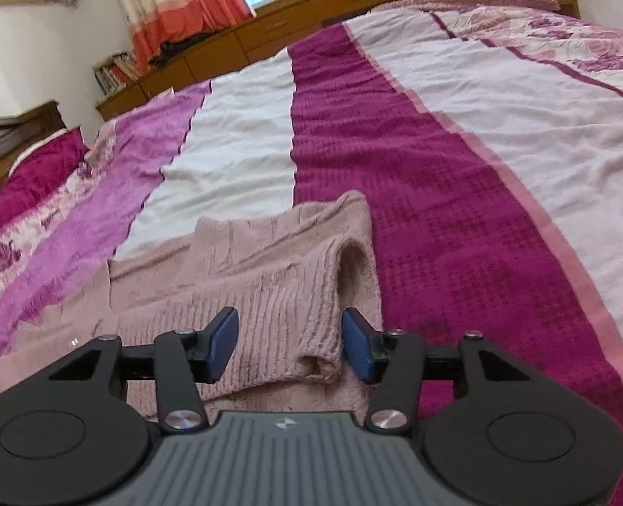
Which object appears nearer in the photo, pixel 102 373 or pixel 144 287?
pixel 102 373

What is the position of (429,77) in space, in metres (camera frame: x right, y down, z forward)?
(0.192, -0.274, 0.480)

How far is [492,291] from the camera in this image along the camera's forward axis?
0.586ft

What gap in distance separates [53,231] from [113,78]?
2153 mm

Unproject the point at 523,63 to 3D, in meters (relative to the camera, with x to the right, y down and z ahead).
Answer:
(0.317, -0.268, 0.382)

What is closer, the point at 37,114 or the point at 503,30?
the point at 503,30

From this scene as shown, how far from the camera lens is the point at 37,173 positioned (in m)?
0.999

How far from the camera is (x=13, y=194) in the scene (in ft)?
2.875

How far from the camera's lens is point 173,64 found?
6.641ft

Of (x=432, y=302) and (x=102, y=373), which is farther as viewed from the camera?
(x=432, y=302)

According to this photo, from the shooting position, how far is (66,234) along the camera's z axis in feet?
2.143

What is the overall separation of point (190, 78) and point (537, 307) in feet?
8.108

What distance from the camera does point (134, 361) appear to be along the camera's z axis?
0.082 metres

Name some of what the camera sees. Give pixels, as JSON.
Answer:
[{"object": "cardigan", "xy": [270, 278]}]

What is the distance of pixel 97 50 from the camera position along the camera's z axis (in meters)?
2.143

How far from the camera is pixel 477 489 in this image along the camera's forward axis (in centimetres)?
3.9

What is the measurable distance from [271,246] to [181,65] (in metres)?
2.337

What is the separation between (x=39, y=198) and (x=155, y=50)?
5.607 ft
